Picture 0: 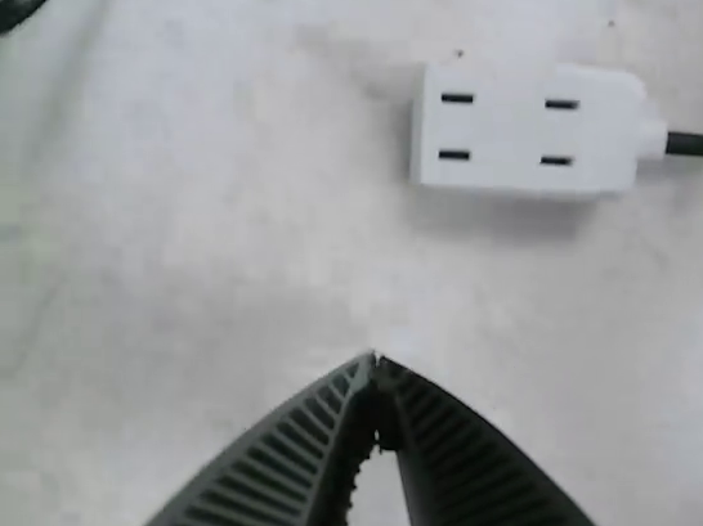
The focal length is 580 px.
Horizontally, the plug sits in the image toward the right.
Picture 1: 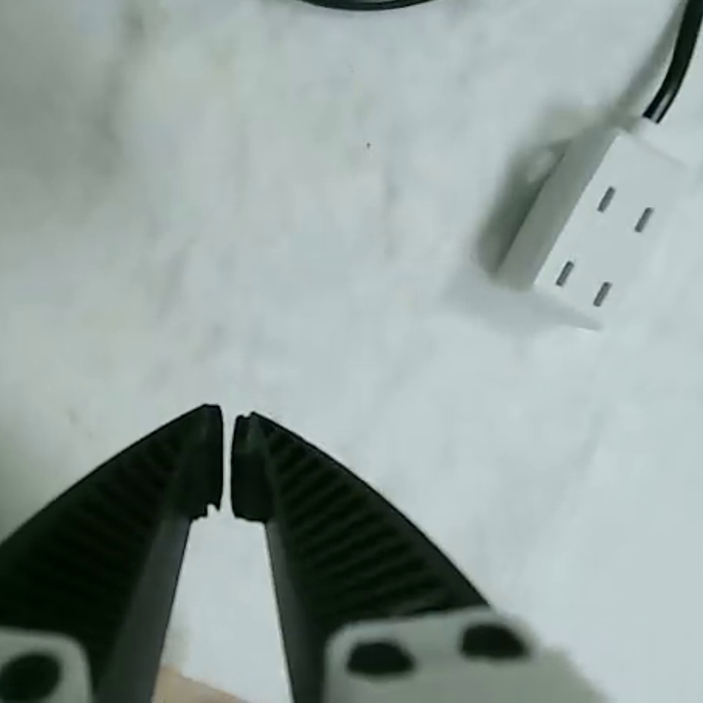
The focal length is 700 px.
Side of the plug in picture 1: right.
